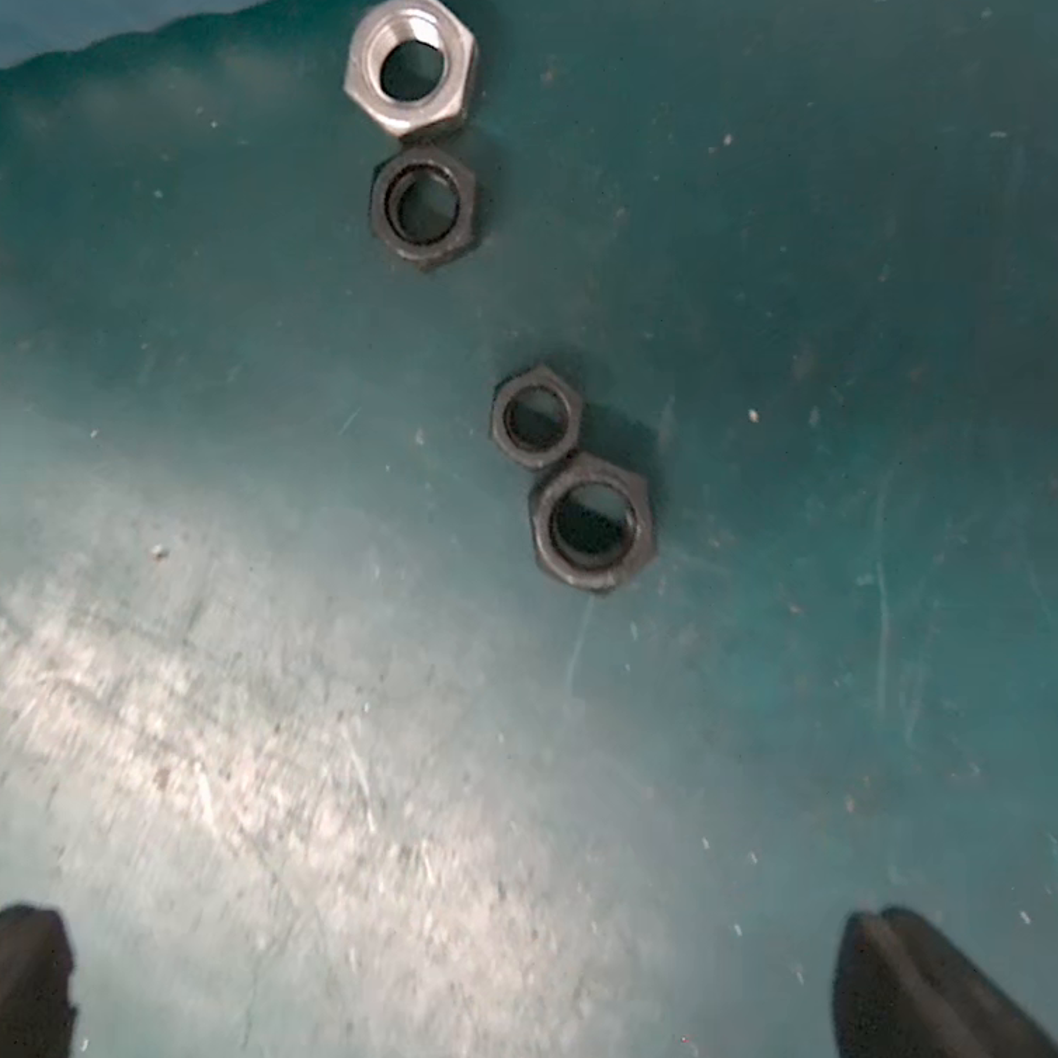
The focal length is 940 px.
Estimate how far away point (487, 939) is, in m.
0.201
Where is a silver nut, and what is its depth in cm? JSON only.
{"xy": [410, 20], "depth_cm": 18.5}
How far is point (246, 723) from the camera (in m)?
0.205
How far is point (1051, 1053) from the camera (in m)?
0.073
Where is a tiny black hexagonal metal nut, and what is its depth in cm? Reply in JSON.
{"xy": [532, 406], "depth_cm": 19.5}
